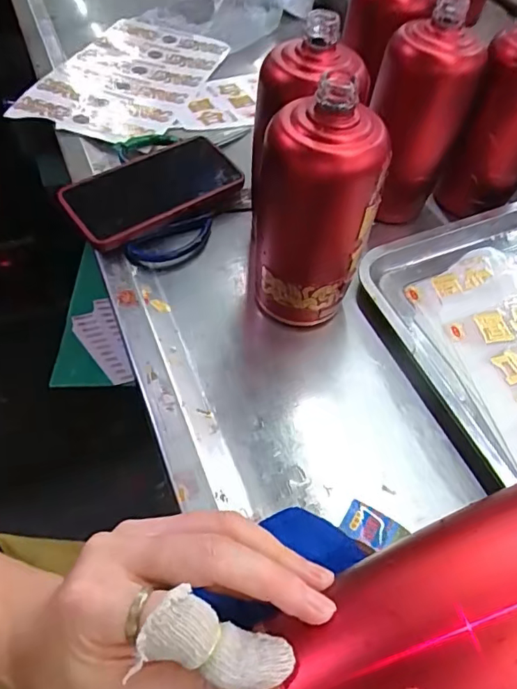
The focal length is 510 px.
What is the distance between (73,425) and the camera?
4.115ft

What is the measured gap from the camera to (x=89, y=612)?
19.5cm

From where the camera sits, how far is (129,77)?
0.69 metres

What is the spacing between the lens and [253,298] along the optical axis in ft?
1.55

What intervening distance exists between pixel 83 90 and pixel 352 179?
491mm

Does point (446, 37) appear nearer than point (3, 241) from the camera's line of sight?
Yes

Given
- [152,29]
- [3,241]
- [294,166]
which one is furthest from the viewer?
[3,241]

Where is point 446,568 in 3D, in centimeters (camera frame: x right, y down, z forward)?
(8.0, 9.6, 22.0)

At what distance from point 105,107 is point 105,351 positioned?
316 mm

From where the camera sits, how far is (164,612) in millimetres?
187

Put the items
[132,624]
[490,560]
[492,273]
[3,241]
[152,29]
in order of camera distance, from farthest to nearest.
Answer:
[3,241] > [152,29] > [492,273] > [490,560] > [132,624]

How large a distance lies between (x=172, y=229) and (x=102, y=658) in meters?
0.37

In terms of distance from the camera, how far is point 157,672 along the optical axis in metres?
0.21

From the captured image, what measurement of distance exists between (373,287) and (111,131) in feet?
1.21

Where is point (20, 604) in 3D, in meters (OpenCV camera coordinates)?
(-0.116, 0.127, 0.251)

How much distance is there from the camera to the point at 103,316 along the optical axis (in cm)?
74.6

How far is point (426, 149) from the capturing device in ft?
1.58

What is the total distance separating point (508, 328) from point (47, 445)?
1.11 m

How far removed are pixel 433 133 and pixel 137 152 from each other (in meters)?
0.30

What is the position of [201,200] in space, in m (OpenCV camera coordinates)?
(-0.055, -0.139, 0.496)

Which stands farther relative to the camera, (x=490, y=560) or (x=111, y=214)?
(x=111, y=214)

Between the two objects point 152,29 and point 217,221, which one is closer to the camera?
point 217,221

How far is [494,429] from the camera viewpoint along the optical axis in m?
0.40
